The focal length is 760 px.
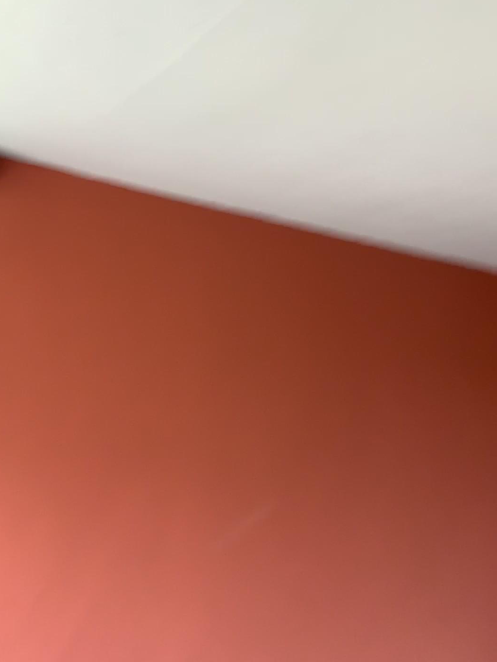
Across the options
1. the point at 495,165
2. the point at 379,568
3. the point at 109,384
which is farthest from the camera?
the point at 379,568

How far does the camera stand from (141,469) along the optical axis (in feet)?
7.11

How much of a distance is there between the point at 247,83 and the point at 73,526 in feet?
4.03

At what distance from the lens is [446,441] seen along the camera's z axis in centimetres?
289

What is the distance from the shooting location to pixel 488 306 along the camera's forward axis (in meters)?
3.08

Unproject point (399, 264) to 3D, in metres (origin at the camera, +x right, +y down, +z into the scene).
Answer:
(0.56, -0.25, 2.81)

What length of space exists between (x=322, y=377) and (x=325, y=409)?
0.36 feet

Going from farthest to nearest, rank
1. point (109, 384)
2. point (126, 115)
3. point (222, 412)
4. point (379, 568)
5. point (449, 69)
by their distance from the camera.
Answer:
point (379, 568), point (222, 412), point (109, 384), point (126, 115), point (449, 69)

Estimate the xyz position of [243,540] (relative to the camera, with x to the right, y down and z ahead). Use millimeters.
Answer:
(-14, 652, 2340)

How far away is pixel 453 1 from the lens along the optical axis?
1.27 metres

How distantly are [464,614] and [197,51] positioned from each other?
233 cm

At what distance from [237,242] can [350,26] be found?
1128mm

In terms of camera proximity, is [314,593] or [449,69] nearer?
[449,69]

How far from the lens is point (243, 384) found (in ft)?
7.84

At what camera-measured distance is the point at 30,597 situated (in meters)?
1.95

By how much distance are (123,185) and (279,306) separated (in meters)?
0.64

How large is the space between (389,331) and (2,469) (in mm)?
1451

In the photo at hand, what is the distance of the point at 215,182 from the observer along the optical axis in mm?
2172

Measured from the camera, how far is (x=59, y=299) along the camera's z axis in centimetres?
207

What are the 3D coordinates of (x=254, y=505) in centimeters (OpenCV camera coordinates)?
(2, 55, 238)

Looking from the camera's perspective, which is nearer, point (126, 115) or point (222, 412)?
point (126, 115)

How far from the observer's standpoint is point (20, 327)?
6.59ft

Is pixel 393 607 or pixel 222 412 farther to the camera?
pixel 393 607
